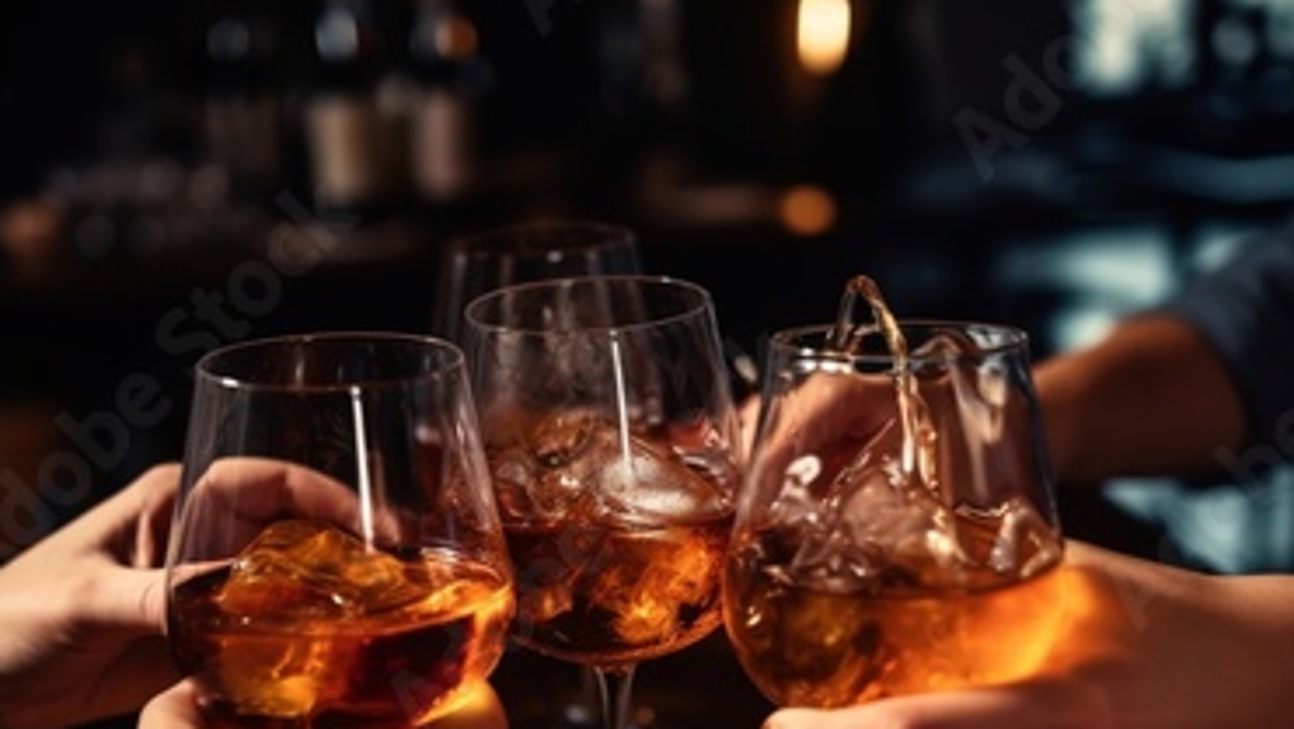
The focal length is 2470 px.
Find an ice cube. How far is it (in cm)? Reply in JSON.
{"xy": [315, 577], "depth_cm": 64.2}
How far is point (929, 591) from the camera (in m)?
0.623
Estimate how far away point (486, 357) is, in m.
0.732
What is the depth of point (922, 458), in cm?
64.3
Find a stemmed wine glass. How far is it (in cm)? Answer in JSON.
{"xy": [891, 601], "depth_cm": 62.6}
